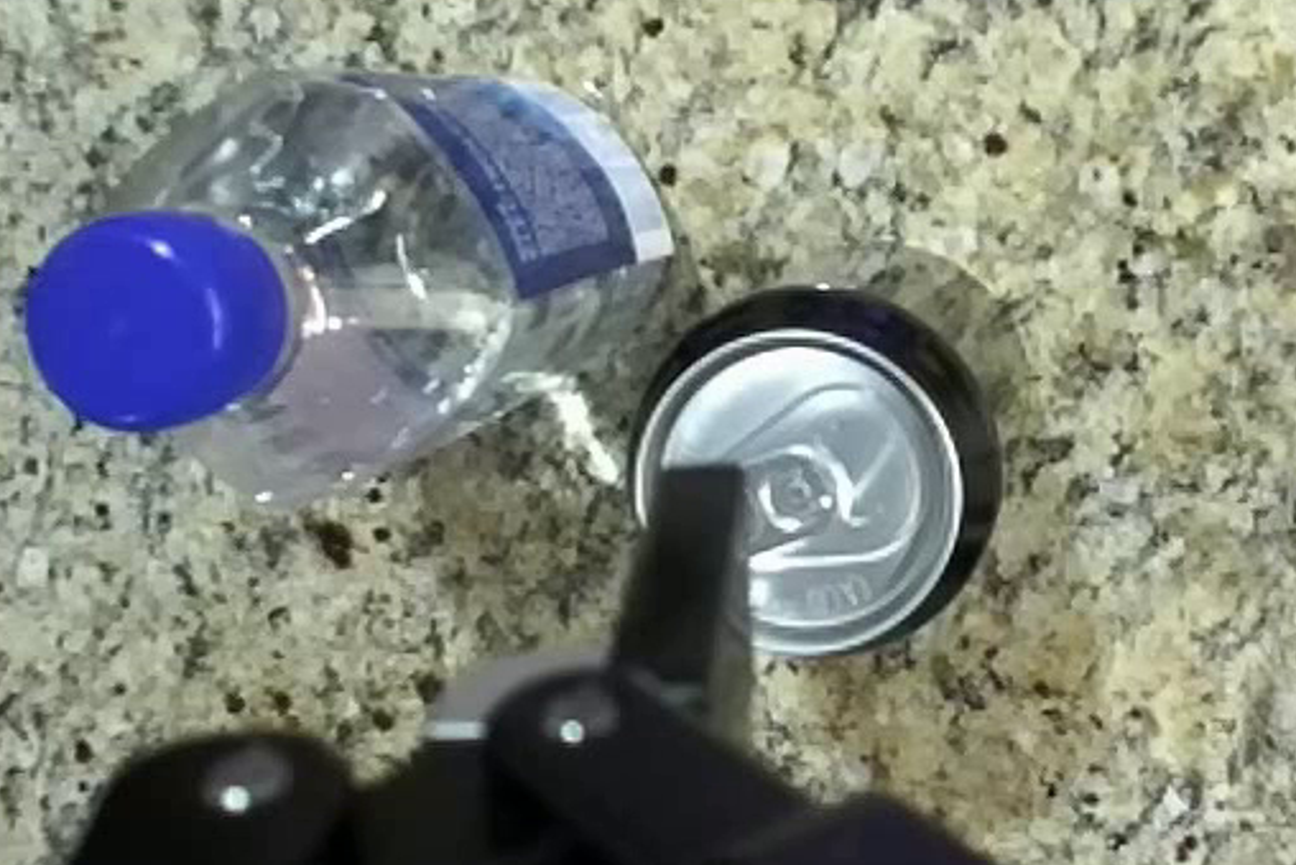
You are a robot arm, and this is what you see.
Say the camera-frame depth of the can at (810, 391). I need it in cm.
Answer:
The can at (810, 391) is at a depth of 30.6 cm.
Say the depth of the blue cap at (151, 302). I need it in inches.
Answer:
In camera coordinates, the blue cap at (151, 302) has a depth of 9.9 in.
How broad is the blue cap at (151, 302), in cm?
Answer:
For the blue cap at (151, 302), the width is 3.4 cm.
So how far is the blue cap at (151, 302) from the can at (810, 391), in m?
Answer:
As the crow flies, the blue cap at (151, 302) to the can at (810, 391) is 0.102 m.
